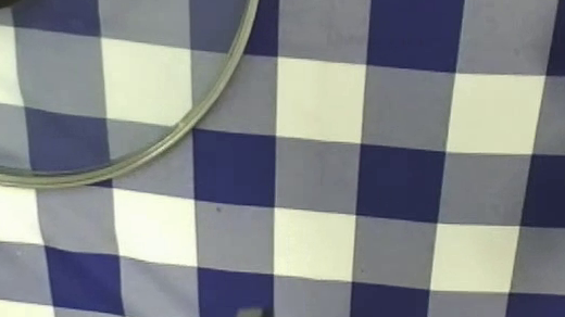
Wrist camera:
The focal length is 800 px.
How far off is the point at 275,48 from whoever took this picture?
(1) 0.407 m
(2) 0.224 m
(1)
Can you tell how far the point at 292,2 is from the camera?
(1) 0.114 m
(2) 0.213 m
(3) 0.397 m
(3)
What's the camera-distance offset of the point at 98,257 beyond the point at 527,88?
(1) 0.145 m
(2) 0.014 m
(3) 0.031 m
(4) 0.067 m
(4)
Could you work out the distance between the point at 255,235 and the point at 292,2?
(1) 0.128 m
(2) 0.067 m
(1)
